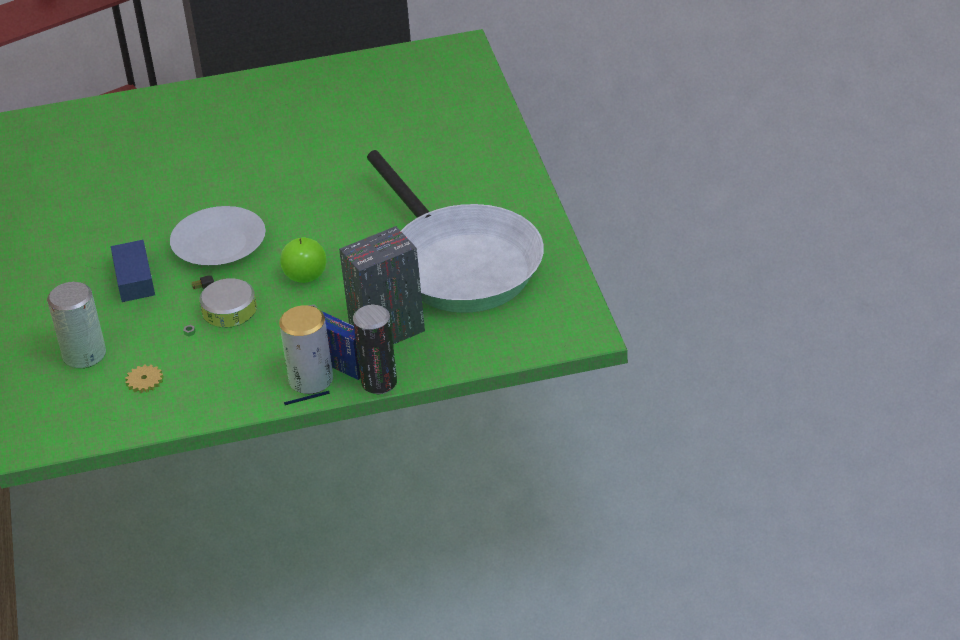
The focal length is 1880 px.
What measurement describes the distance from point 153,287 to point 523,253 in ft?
1.915

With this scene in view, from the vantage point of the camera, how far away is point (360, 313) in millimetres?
2694

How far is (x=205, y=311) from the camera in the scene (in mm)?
2885

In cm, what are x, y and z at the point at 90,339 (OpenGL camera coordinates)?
(-58.1, -2.9, -280.9)

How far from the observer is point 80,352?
2.815 m

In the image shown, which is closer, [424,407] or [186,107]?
[186,107]

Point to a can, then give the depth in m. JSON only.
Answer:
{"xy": [76, 324], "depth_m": 2.780}

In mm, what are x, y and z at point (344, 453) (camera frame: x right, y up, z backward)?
(-255, -251, -3545)

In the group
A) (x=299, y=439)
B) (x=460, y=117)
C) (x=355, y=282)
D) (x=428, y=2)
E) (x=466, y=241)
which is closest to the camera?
(x=355, y=282)

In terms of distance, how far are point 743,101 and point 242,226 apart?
1.661 m

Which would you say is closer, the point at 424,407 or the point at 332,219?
the point at 332,219

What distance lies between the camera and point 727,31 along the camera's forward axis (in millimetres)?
4586

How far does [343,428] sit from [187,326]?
75.9 centimetres

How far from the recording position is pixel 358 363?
9.084 ft

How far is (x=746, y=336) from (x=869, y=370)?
252 mm

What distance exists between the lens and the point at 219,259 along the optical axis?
3.017 metres

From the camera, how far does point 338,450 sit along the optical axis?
11.654ft

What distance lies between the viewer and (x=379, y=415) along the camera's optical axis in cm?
361.9
